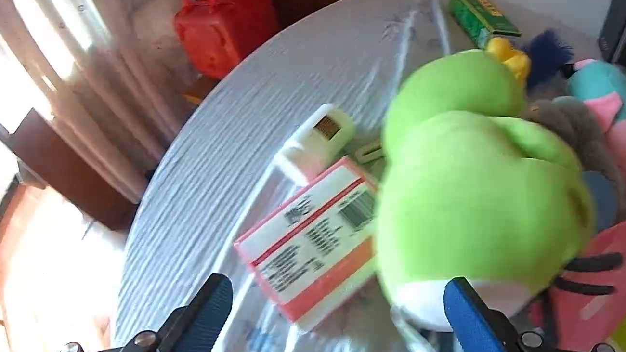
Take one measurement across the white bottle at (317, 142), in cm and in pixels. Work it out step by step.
Actual size ≈ 8.3 cm
Edges: (285, 175), (346, 114)
Size in the image = √((346 − 285)² + (175 − 114)²) = 86 px
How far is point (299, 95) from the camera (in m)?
0.338
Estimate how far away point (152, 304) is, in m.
0.224
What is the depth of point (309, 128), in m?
0.265
